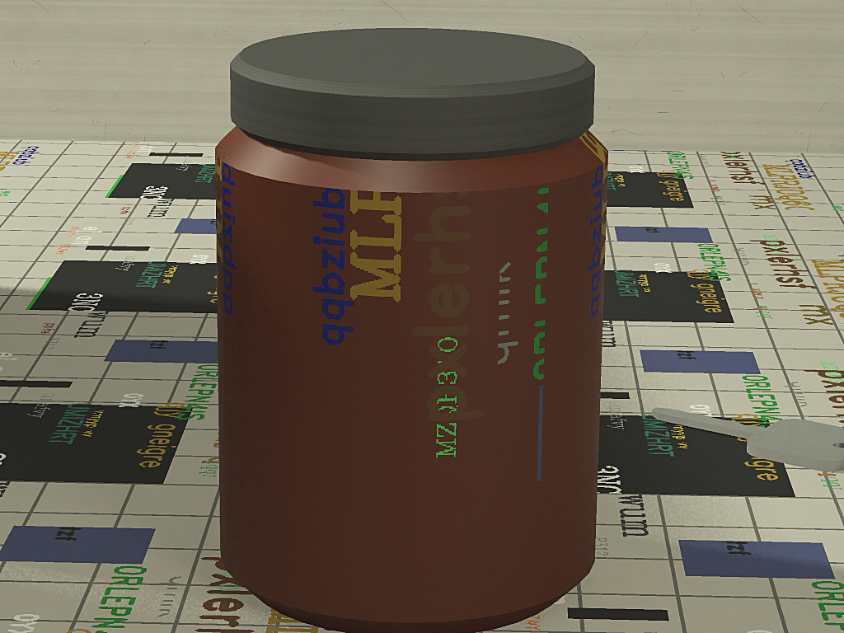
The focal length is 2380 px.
I'd like to know the distance between the jar at (410, 326) and the key at (775, 438). (in m) Reply in plain English.
approx 0.173 m
How far does the jar at (410, 326) lie from the point of view of this shot? (in m) Reply in plain English.
Close to 0.469 m.
Find which of pixel (520, 153) and the key at (775, 438) lies farther from the camera. Reply in plain English.
My answer is the key at (775, 438).
Measure how far pixel (550, 560) and pixel (827, 533) are from each other. (in m) Reply in plain English.
Close to 0.089 m.
Looking at this photo, what's the depth of pixel (550, 560)? (in m) Reply in plain English.
It's roughly 0.496 m from the lens.
